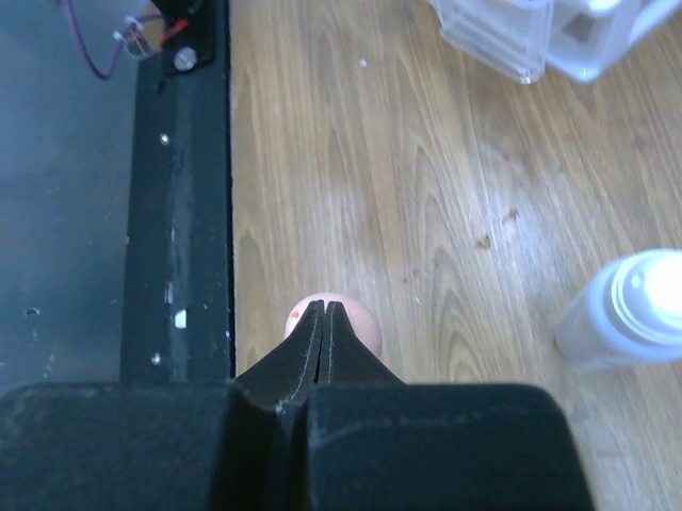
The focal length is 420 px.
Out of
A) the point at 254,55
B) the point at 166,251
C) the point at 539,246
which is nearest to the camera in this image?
the point at 539,246

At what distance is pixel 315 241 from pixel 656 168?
0.256 m

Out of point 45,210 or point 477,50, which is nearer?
point 477,50

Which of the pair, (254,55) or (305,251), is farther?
(254,55)

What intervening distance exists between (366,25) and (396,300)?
27.7 cm

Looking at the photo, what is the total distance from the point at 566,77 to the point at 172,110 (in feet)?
1.310

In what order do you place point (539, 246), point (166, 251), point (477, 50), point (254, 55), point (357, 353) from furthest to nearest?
point (254, 55) > point (166, 251) > point (539, 246) > point (477, 50) > point (357, 353)

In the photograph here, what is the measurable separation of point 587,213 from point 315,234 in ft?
0.687

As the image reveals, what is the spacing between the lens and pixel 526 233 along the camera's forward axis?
30.3 cm

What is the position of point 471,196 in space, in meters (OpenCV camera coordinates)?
(0.099, -0.048, 0.325)

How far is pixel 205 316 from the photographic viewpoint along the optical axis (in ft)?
1.257

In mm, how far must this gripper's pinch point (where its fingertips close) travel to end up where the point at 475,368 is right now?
182

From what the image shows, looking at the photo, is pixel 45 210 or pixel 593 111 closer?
pixel 593 111

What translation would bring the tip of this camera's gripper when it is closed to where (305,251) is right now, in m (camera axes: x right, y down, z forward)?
(-0.027, -0.025, 0.215)

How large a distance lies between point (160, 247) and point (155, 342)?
96 mm

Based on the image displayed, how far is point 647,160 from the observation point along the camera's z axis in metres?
0.288

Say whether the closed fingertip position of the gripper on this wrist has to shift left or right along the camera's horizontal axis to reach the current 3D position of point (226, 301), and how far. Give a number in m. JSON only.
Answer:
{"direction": "left", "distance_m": 0.101}

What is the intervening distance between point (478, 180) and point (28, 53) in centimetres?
69.3

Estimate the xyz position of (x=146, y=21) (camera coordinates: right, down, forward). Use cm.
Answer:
(-25.6, -30.6, 53.6)

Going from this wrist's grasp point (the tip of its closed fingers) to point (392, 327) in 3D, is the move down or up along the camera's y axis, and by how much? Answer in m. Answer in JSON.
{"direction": "down", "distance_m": 0.033}

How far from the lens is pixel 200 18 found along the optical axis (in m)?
0.493

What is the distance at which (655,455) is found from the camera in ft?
0.799

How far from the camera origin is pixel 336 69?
40.7 centimetres

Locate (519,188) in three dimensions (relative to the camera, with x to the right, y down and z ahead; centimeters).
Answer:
(13.2, -5.2, 31.4)

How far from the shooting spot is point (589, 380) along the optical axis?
0.265 metres

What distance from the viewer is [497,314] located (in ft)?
0.970

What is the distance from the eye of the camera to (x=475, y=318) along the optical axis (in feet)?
0.983
